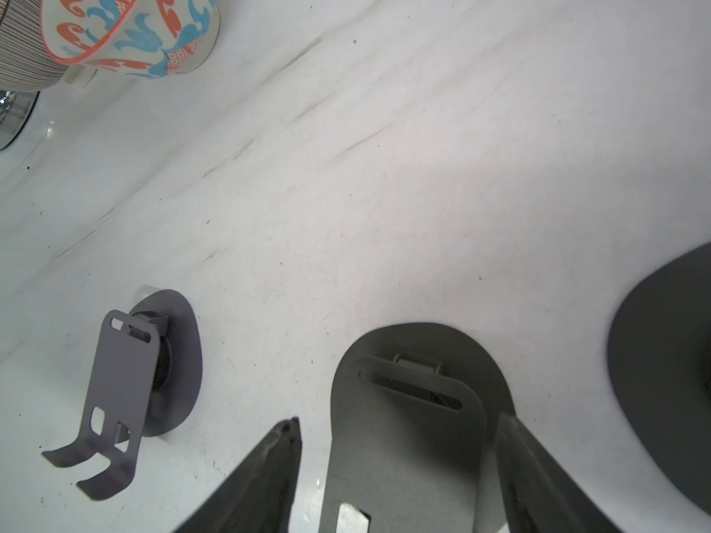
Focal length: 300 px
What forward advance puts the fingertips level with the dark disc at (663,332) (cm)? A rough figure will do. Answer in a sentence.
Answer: The remaining forward travel before the fingers are even with the dark disc at (663,332) is 2 cm.
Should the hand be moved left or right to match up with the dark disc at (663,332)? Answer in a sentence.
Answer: Horizontally, the dark disc at (663,332) is offset from the gripper to the right.
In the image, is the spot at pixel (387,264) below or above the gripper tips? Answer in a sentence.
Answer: In the image, the spot at pixel (387,264) is above the gripper tips.
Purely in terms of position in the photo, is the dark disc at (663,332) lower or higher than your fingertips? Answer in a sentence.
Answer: In the photo, the dark disc at (663,332) appears higher than the fingertips.
